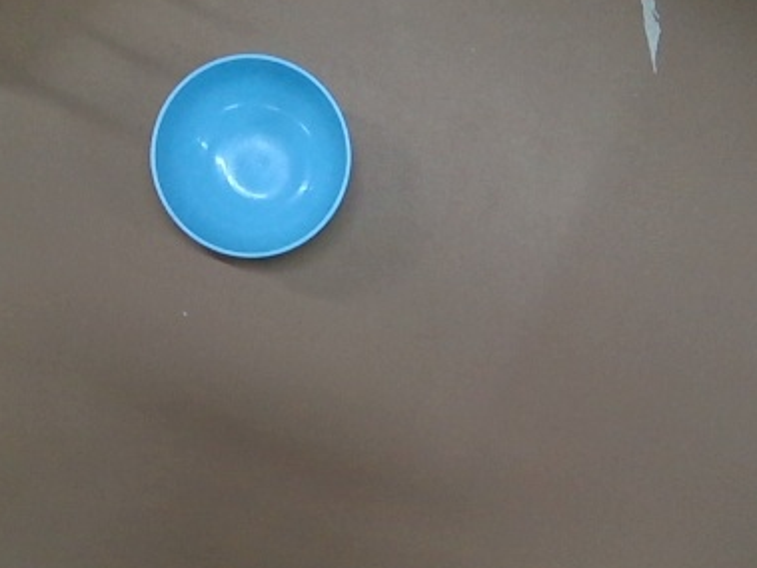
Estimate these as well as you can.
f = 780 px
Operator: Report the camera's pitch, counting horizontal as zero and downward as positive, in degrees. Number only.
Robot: 86
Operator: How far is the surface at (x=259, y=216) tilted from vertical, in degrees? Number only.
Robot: 75
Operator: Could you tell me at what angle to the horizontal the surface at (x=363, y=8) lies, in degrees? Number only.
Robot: 0
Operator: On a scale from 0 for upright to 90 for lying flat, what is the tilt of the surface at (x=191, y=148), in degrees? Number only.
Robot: 56
